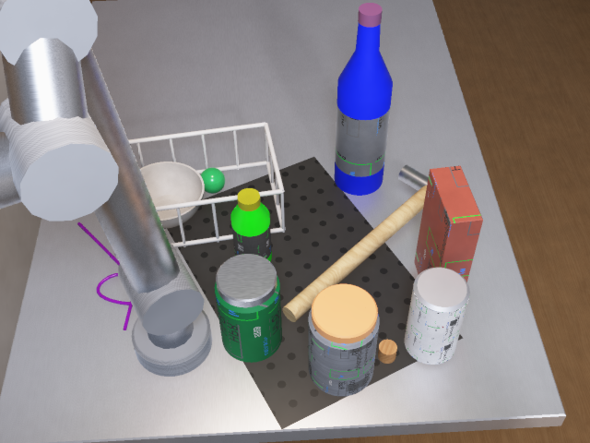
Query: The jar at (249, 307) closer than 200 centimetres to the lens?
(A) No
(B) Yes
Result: (B) Yes
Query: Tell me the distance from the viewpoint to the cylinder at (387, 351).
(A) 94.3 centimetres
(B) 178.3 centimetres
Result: (A) 94.3 centimetres
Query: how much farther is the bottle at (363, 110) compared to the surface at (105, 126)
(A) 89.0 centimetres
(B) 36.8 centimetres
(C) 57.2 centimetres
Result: (B) 36.8 centimetres
